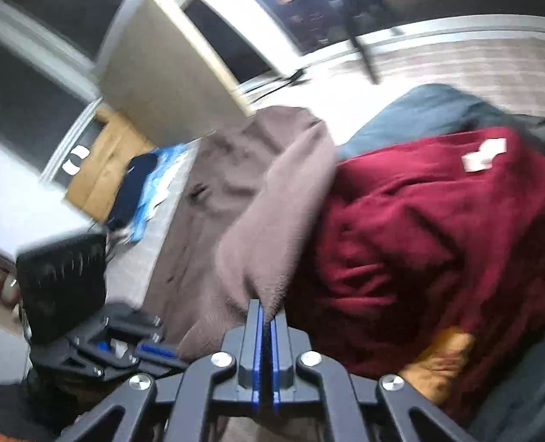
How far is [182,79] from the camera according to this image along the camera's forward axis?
0.59m

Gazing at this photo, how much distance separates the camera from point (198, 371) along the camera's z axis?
0.224ft

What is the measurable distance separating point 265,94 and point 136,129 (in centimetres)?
58.9

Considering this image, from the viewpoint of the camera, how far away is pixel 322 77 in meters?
0.48

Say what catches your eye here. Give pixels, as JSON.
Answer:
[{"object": "red blanket", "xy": [439, 243]}]

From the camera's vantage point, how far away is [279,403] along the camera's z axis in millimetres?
62

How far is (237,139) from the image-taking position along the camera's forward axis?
1.678 ft

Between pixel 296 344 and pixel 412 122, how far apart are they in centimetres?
19.1

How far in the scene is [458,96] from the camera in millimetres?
164

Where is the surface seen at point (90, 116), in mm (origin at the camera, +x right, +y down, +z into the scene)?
(-712, -431, 817)

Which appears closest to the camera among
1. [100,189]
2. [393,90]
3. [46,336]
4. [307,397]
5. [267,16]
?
[307,397]

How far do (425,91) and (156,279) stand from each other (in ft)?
1.67

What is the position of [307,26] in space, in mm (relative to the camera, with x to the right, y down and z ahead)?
(80, -436, 474)

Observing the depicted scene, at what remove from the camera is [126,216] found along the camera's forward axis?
2.167 feet

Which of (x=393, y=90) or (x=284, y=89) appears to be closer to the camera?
(x=393, y=90)

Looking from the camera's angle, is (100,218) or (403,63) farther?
(100,218)

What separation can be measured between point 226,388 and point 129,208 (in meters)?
0.73

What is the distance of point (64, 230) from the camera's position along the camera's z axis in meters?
0.78
